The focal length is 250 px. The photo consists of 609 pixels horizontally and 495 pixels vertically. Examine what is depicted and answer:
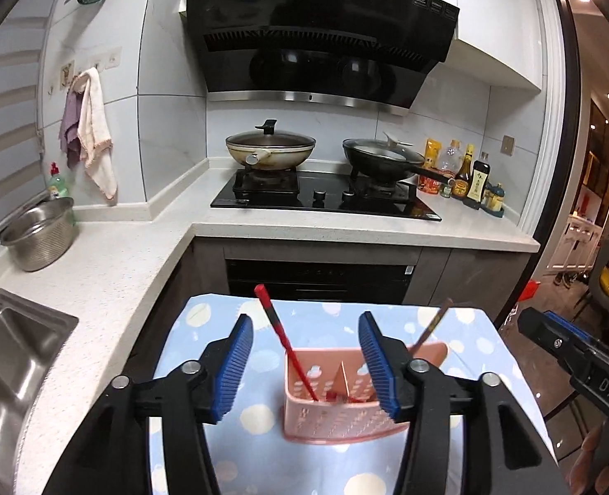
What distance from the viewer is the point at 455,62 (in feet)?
2.542

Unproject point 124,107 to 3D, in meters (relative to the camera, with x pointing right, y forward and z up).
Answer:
(-0.463, 0.455, 0.363)

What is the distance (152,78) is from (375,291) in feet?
3.116

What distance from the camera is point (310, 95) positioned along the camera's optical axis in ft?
3.031

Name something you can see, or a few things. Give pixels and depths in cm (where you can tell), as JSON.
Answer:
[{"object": "red chopstick", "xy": [281, 334], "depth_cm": 21.8}, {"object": "pink perforated utensil basket", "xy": [345, 421], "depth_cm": 21.5}, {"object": "steel bowl", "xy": [40, 239]}, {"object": "L-shaped counter", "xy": [110, 280], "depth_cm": 39.8}, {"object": "blue polka-dot cloth", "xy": [263, 450], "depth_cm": 24.5}, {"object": "sink", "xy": [11, 346]}]

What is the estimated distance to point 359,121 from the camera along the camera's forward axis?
105.0cm

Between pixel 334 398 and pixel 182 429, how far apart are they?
0.886ft

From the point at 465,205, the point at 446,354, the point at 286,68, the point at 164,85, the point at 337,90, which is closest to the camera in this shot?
the point at 446,354

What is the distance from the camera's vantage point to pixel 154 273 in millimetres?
437

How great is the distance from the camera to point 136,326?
1.141 feet

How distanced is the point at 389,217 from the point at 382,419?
63.2 cm

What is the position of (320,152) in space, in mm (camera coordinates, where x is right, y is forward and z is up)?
(74, 1124, 439)

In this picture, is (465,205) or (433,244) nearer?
(433,244)

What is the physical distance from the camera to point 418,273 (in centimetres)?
77.7

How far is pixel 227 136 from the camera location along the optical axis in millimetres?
1058

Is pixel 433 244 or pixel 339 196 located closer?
pixel 433 244

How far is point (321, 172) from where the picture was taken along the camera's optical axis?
1.142 metres

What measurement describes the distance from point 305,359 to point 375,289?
1.989ft
